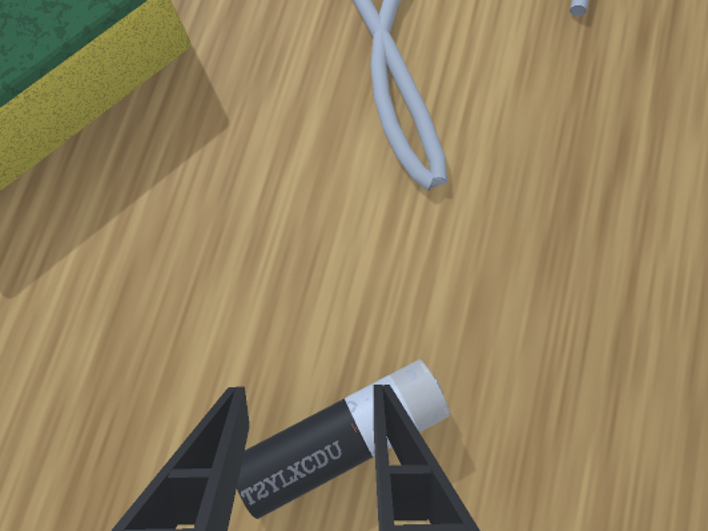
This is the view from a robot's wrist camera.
Pixel x=382, y=73 lies at roughly 214 millimeters from the camera.
The battery at x=332, y=441 lies at roughly 170 millimeters from the camera.
The sponge at x=39, y=51 lies at roughly 180 millimeters from the camera.
Pixel x=104, y=120 lies at roughly 217 millimeters from the camera.
